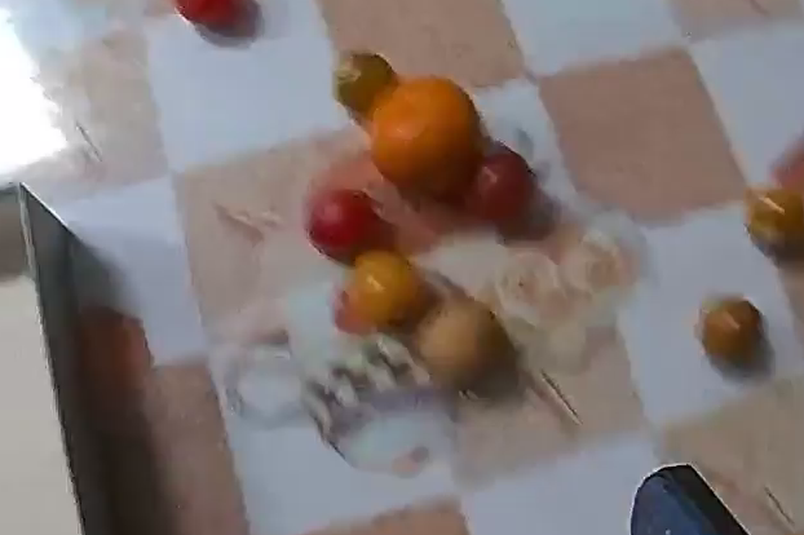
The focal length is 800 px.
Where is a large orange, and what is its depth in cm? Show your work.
Position in the image: (420, 128)
Edges: (369, 136), (481, 136)
Size in pixels = 481 − 369 = 112 px
Actual size ≈ 3.3 cm
Depth = focal length × actual size ÷ size in pixels = 800 × 3.3 ÷ 112 = 23.6 cm
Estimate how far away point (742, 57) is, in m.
0.257
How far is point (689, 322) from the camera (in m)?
0.233
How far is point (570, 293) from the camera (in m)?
0.240
